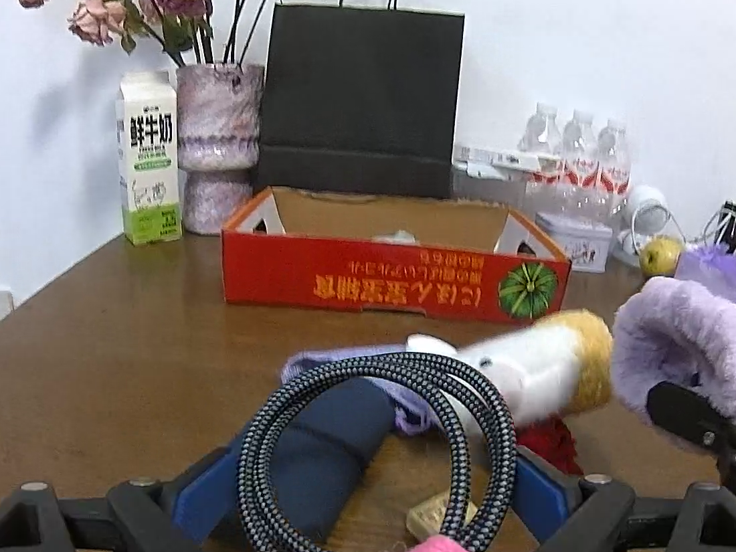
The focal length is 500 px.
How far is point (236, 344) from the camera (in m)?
0.394
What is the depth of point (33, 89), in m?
0.657
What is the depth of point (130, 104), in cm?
53.3
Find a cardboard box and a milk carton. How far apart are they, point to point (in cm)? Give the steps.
Cardboard box: at (476, 261), depth ≈ 44.2 cm
Milk carton: at (146, 108), depth ≈ 54.9 cm
Difference across the image ≈ 44.5 cm
Depth difference = 54.9 - 44.2 = 10.7 cm
Total distance = √(difference across the image² + depth difference²) = √(44.5² + 10.7²) = 45.8 cm
